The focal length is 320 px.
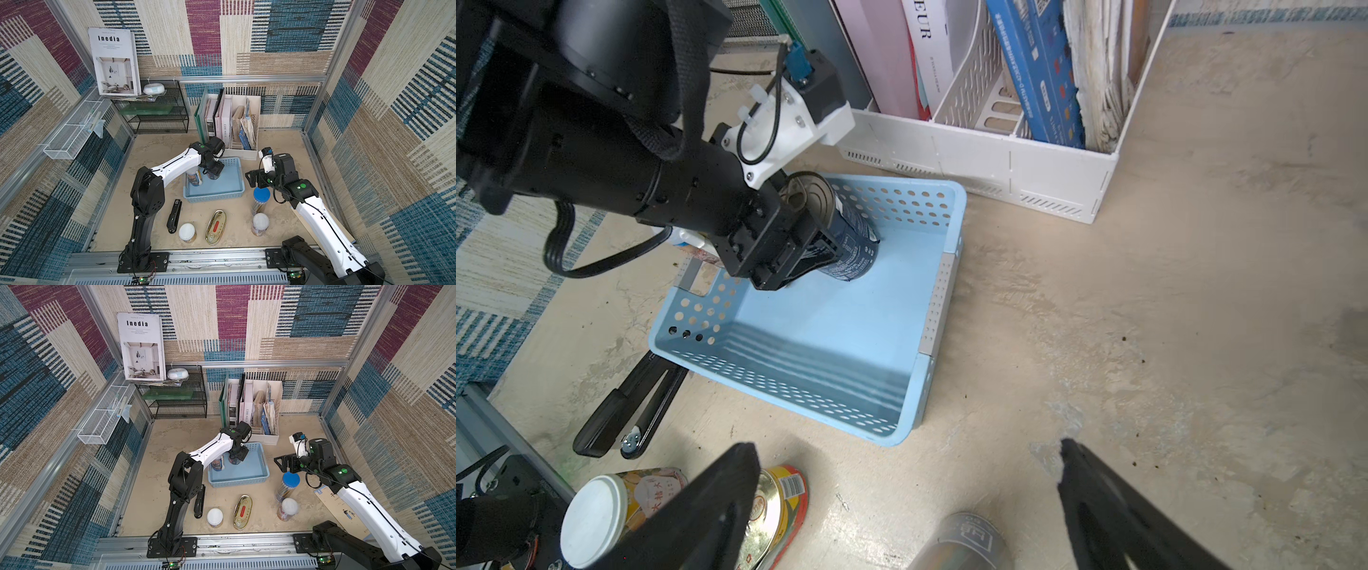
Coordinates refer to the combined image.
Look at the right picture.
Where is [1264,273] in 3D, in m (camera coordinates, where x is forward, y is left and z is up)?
(0.267, -0.300, 0.007)

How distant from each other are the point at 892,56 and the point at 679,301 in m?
0.33

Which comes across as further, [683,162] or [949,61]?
[949,61]

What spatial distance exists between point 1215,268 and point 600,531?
1.917 ft

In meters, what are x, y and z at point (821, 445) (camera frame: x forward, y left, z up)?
(0.327, 0.087, -0.156)

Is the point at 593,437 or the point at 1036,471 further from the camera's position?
the point at 593,437

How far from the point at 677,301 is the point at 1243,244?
0.55 m

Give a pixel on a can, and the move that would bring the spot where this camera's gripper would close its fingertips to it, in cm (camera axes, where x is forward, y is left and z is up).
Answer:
[857,230], offset (24.4, 5.3, 10.2)

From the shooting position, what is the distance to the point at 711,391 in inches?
15.36

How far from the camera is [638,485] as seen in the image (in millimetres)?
315

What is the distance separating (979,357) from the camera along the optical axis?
31.2 centimetres

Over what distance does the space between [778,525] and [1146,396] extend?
32.4 centimetres

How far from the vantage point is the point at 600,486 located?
0.982 ft

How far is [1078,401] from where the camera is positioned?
0.28 meters

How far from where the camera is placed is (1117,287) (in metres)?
0.30

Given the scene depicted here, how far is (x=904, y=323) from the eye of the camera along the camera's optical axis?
1.138 ft

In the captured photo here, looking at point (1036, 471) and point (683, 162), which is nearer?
point (683, 162)

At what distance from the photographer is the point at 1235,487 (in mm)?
229
